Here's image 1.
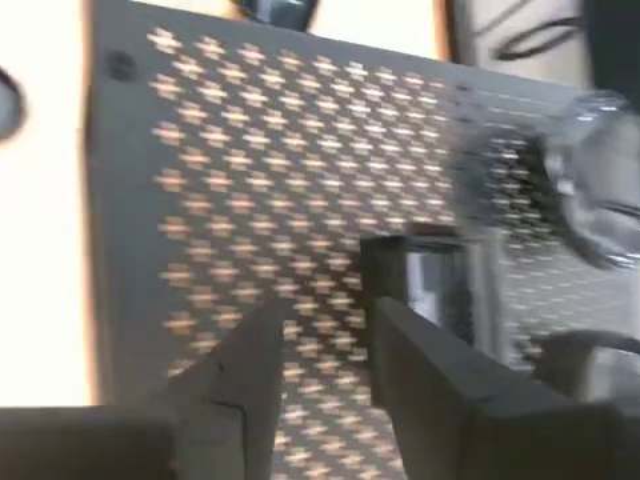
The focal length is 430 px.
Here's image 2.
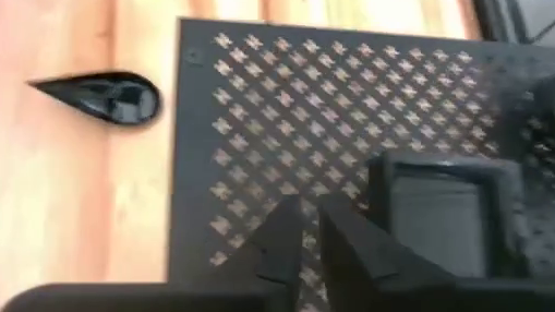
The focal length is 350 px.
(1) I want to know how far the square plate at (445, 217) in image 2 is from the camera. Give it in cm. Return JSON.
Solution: {"value_cm": 16.0}
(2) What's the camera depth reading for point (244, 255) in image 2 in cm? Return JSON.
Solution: {"value_cm": 6.7}
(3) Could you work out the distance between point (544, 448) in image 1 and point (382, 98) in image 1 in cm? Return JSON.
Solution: {"value_cm": 16.3}
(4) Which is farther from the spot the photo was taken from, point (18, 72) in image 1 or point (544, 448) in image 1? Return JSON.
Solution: {"value": "point (18, 72) in image 1"}
